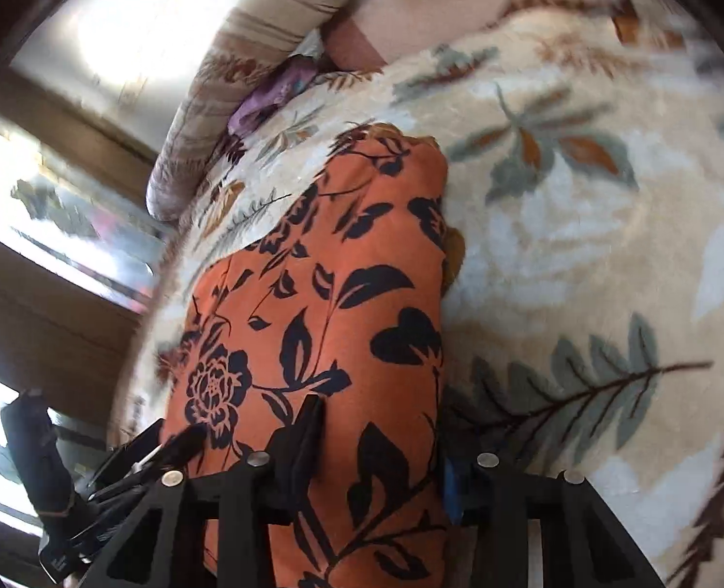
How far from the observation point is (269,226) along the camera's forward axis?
0.335 meters

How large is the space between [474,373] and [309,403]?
79mm

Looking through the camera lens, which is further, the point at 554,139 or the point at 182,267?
the point at 182,267

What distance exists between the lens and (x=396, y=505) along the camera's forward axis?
3.04 inches

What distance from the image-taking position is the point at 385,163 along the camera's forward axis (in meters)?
0.160

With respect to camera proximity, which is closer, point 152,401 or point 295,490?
point 295,490

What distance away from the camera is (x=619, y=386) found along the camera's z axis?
8.6 cm

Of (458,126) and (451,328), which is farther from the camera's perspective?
(458,126)

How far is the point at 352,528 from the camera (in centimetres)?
7.4

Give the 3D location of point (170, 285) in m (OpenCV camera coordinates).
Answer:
(-0.395, -0.027, 0.523)

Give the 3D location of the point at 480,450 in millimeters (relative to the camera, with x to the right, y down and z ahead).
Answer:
(36, 47, 76)

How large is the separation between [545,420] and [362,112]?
389mm

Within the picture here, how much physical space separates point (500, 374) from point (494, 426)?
0.024m

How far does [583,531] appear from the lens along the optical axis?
3.7 cm

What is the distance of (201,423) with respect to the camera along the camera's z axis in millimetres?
162

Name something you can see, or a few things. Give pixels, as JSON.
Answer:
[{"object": "wood-framed patterned glass window", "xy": [69, 215]}]

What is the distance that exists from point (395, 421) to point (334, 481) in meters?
0.029

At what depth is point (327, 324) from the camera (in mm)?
127
